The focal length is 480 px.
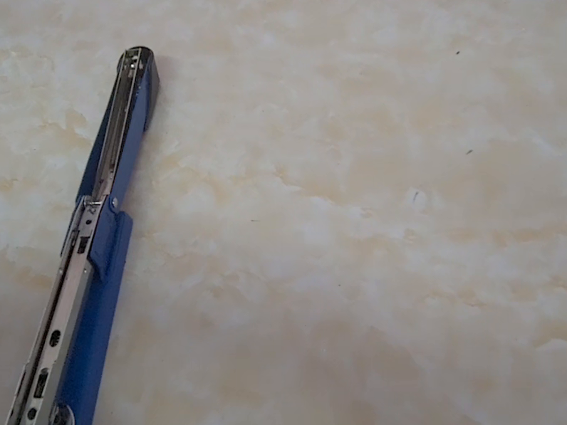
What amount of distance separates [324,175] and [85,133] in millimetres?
188

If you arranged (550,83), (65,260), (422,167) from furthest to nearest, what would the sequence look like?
1. (550,83)
2. (422,167)
3. (65,260)

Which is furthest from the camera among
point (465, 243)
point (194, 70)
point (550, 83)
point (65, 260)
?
point (194, 70)

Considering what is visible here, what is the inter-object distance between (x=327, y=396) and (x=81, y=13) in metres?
0.41

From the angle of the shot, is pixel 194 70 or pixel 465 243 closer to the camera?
pixel 465 243

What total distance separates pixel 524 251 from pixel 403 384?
3.97 inches

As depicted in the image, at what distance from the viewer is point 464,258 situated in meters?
0.28

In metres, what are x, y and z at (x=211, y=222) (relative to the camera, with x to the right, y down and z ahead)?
(-0.048, 0.007, 0.304)

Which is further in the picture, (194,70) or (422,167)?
(194,70)

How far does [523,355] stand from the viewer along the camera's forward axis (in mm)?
244

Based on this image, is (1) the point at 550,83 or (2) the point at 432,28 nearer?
(1) the point at 550,83

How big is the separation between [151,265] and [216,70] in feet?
0.57

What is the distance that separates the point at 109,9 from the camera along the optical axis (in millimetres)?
458

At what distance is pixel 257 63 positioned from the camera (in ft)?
1.28

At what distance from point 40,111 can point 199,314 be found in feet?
0.76

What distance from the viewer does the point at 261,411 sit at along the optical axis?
0.23m

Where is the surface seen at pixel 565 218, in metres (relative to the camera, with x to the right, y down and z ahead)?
(0.156, 0.004, 0.289)

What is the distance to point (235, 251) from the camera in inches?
11.45

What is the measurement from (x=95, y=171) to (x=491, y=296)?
0.24 meters

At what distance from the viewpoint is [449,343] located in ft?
0.82

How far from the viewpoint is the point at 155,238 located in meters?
0.30

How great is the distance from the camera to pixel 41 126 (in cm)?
37.2

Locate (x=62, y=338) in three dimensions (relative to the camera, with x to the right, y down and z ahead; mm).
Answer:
(-115, 61, 233)
